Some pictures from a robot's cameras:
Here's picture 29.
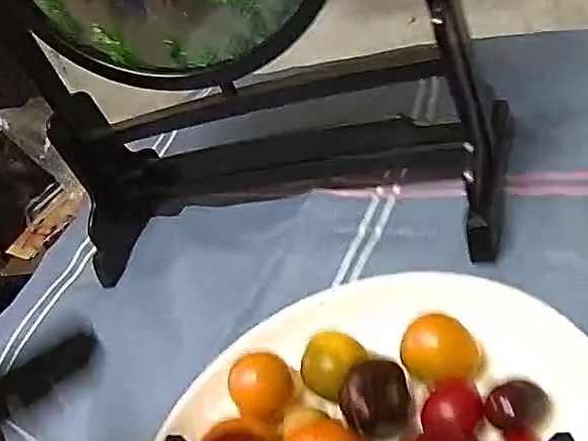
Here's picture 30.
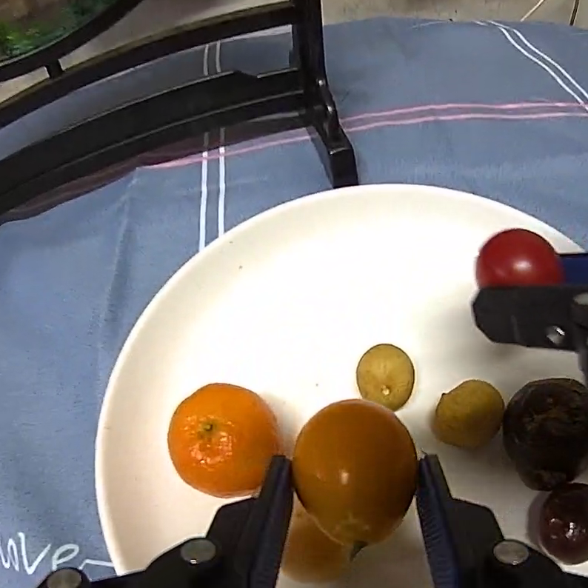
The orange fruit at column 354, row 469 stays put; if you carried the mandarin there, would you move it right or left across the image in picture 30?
right
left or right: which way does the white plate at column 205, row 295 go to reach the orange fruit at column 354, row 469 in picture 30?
right
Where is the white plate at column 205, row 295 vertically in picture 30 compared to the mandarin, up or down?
up
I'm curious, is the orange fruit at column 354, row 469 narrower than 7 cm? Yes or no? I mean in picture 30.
yes
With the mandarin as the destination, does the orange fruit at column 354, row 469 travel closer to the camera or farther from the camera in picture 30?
farther
